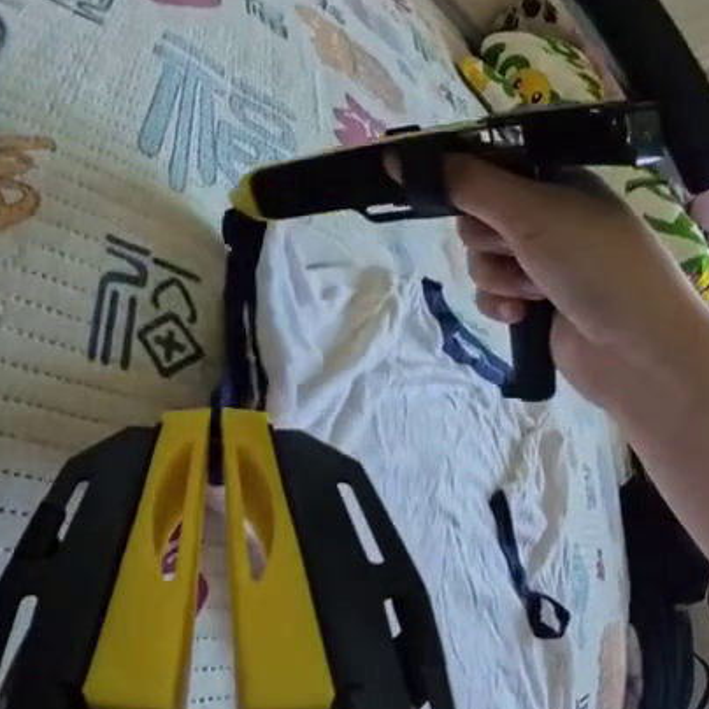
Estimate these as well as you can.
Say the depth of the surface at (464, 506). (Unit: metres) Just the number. 0.348
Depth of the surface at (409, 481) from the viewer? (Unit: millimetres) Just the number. 302
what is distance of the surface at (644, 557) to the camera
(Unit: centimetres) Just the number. 79.7
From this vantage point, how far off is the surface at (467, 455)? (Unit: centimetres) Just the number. 37.6
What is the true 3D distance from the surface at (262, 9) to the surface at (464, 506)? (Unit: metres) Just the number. 0.490
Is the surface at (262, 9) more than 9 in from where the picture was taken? yes
